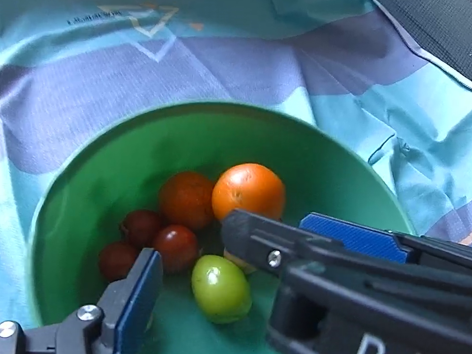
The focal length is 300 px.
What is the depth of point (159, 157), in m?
0.195
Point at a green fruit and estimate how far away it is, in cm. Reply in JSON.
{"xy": [220, 284], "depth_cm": 15.9}
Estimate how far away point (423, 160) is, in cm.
38.6
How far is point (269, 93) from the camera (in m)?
0.351
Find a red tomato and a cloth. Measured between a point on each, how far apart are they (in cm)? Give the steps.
Red tomato: at (174, 243), depth: about 17.5 cm
Cloth: at (236, 26), depth: about 45.6 cm
Offset in the image plane: about 30.1 cm
Depth offset = 45.6 - 17.5 = 28.1 cm
Total distance = sqrt(offset in the image plane^2 + depth offset^2) = sqrt(30.1^2 + 28.1^2) = 41.2 cm
